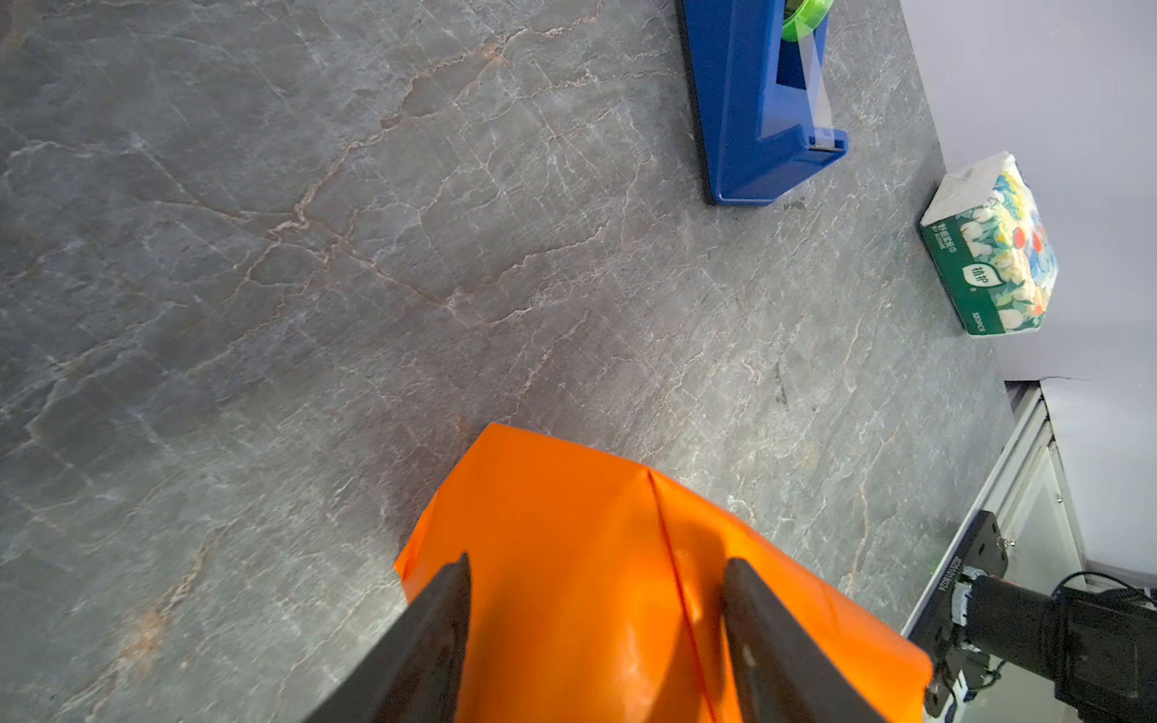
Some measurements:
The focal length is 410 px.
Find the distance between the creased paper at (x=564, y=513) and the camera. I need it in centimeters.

Depth: 9.6 centimeters.

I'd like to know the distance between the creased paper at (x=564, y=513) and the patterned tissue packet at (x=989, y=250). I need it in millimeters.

Around 487 millimeters.

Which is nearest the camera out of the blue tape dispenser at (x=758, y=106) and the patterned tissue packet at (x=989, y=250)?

The blue tape dispenser.

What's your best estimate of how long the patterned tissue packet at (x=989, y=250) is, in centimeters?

It's 16.0 centimeters long.

